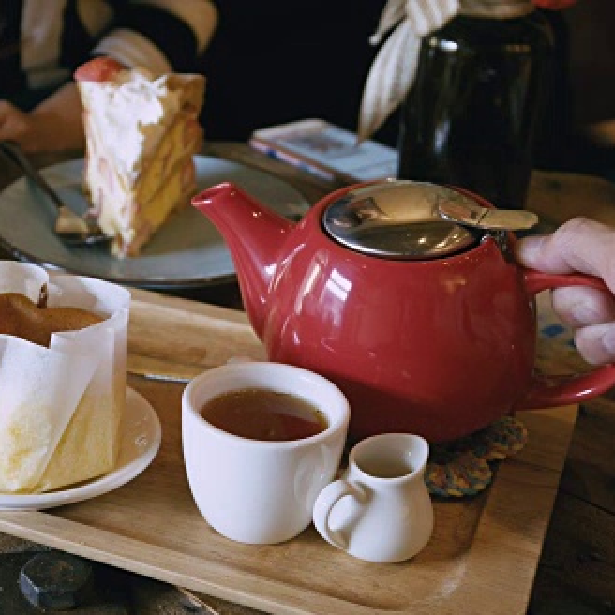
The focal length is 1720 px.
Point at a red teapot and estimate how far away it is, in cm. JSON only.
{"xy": [400, 304], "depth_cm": 84.1}
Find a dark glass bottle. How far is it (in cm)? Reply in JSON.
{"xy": [479, 105], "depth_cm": 112.1}
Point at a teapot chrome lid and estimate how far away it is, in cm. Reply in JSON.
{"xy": [415, 220], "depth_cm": 85.3}
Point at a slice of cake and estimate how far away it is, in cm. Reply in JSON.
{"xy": [137, 147], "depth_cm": 113.5}
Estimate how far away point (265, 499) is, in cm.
80.9
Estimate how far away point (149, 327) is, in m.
1.040
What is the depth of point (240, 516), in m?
0.819
